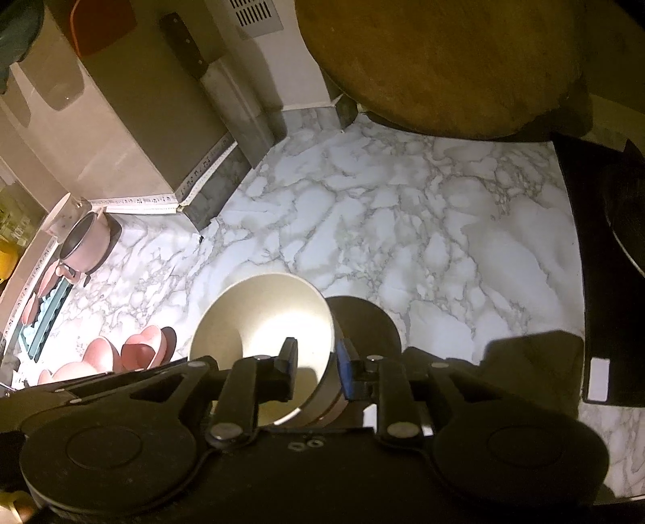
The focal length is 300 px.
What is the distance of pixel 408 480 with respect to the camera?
4.3 cm

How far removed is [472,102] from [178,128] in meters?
0.405

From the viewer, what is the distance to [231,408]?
0.065 m

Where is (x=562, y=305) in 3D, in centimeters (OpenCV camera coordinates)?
(23.5, 3.0, 21.5)

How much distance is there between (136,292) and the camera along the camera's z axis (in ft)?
1.340

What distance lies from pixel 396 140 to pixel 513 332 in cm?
32.6

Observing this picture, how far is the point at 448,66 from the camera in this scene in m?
0.287

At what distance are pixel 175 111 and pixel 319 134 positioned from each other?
0.247 metres

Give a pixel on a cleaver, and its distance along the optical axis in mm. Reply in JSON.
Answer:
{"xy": [205, 68], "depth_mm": 339}

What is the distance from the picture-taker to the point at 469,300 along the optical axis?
0.835 ft

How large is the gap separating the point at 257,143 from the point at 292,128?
0.237ft

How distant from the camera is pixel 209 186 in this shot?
0.415m

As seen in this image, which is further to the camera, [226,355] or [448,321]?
[448,321]

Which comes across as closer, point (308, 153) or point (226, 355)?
point (226, 355)

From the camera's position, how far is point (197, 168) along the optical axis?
404 millimetres

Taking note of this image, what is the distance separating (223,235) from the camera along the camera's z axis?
0.409 meters

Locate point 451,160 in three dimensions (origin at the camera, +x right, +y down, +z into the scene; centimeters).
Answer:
(18.5, -15.4, 36.1)

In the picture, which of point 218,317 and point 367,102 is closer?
point 218,317
